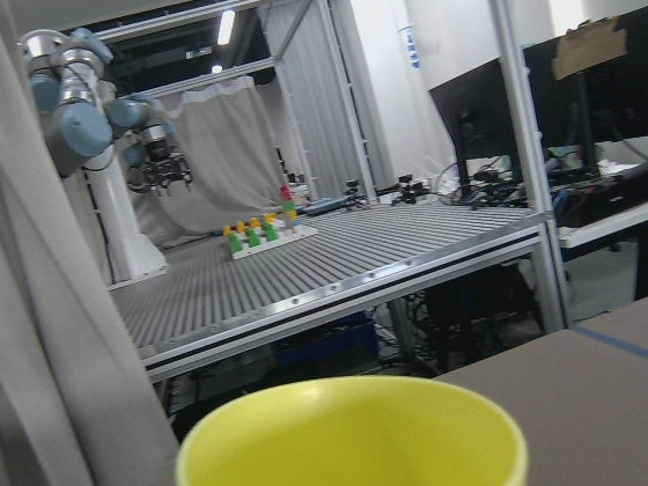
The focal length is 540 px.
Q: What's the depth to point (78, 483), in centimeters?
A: Its depth is about 84.6 centimeters.
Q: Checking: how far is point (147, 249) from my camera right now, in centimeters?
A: Roughly 204.7 centimeters from the viewpoint.
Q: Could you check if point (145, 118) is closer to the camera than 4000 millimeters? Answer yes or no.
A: yes
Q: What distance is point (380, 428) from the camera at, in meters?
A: Maybe 0.155 meters.
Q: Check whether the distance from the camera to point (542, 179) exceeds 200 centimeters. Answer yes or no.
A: no
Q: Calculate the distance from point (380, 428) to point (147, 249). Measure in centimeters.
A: Roughly 201.5 centimeters in a straight line.
